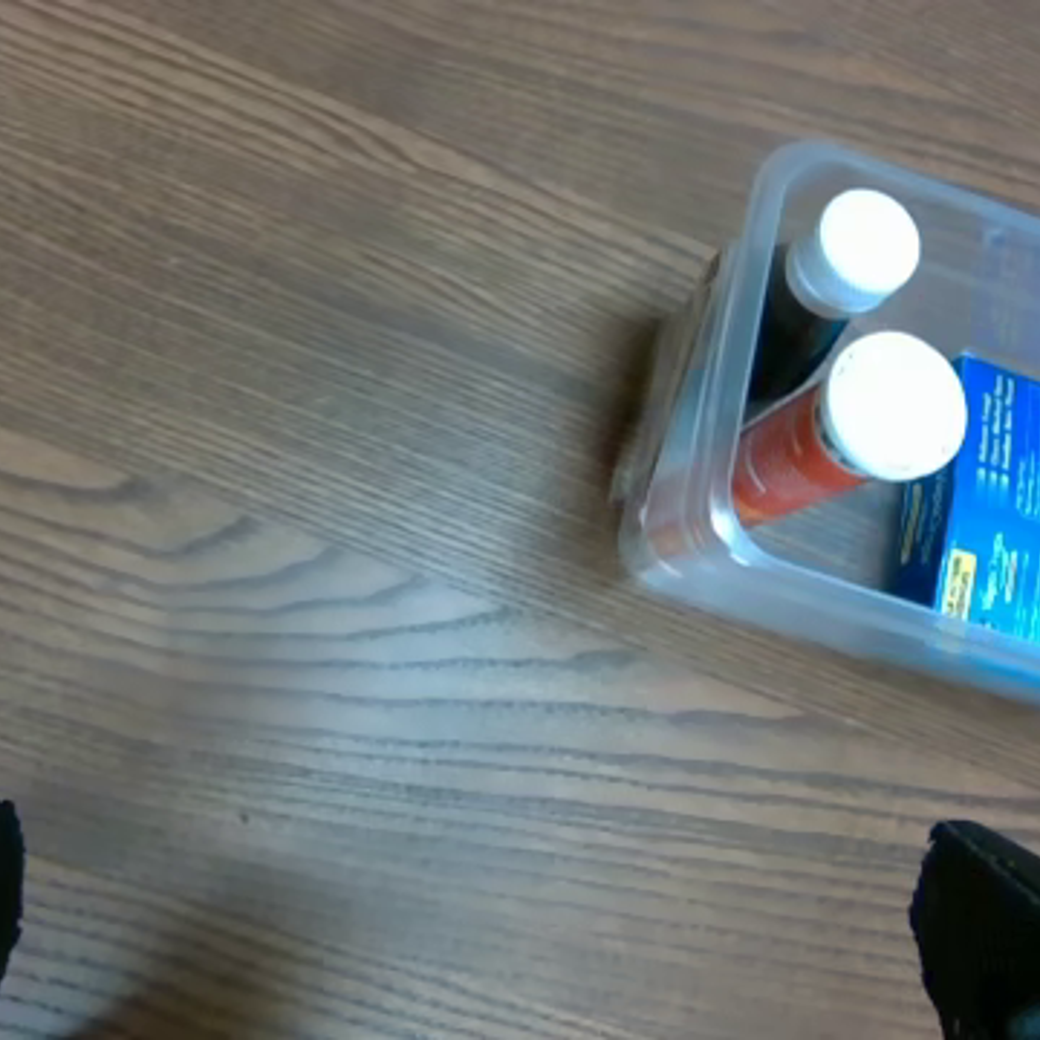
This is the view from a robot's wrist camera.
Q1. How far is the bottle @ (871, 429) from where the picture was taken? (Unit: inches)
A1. 8.1 inches

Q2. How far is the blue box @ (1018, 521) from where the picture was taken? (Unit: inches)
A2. 13.1 inches

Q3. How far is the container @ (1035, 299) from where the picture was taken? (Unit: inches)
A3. 12.1 inches

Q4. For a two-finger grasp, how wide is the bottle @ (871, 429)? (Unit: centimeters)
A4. 2.7 centimeters

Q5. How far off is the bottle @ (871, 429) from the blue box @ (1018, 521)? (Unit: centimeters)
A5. 16.9 centimeters

